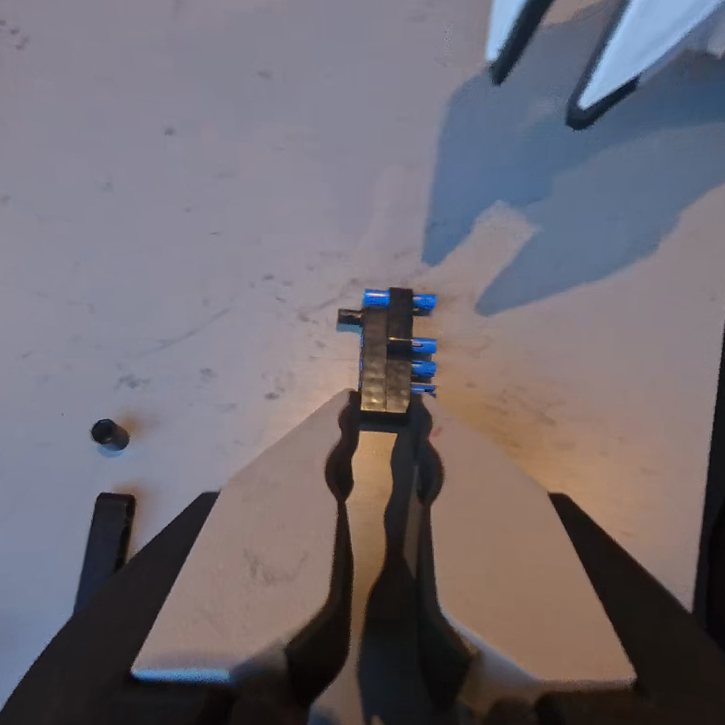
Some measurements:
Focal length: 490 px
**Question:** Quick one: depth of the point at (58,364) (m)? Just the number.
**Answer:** 0.153

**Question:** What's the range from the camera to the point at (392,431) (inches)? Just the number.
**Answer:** 6.0

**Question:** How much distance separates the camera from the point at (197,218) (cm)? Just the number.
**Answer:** 17.9

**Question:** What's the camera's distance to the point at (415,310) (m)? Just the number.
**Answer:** 0.171

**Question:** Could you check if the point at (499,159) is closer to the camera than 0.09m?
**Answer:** no

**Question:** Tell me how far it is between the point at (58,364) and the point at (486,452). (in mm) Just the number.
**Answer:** 128

